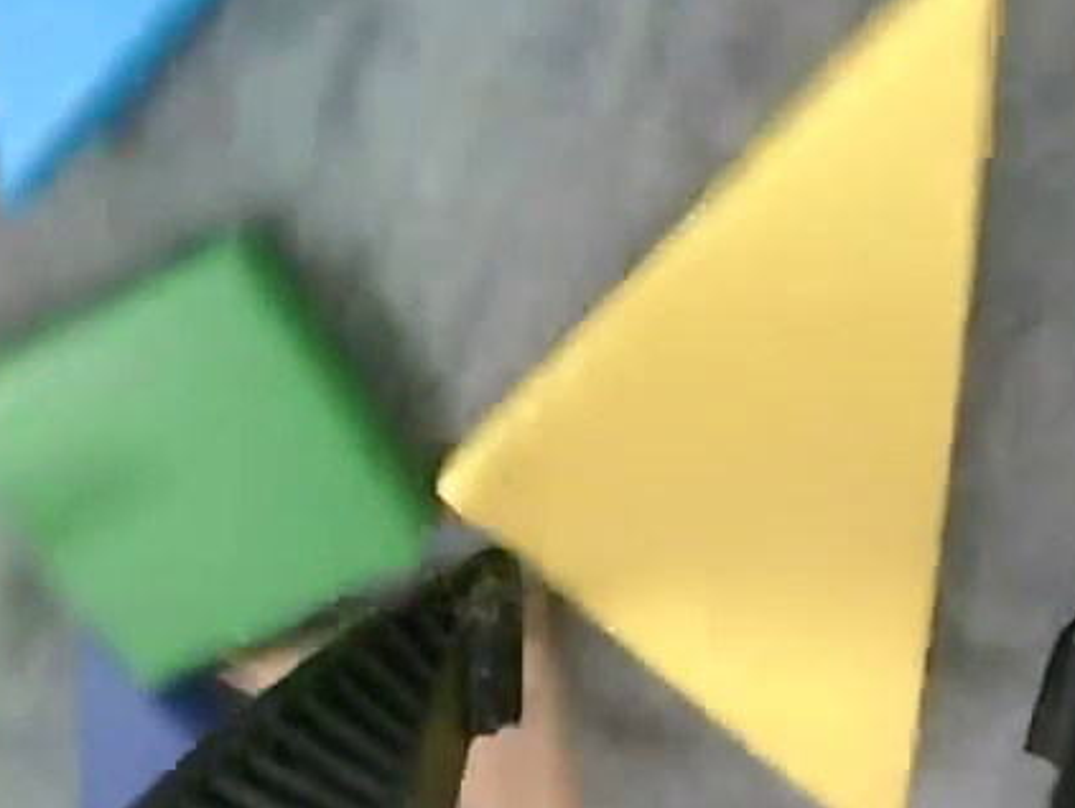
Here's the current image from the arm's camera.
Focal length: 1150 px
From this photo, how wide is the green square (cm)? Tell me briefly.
The green square is approximately 3.8 centimeters in width.
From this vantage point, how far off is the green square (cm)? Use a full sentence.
Measured from the camera, the green square is 10.9 centimeters away.
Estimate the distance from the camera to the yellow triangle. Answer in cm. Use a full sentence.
From where the picture was taken, the yellow triangle is about 10.5 centimeters away.
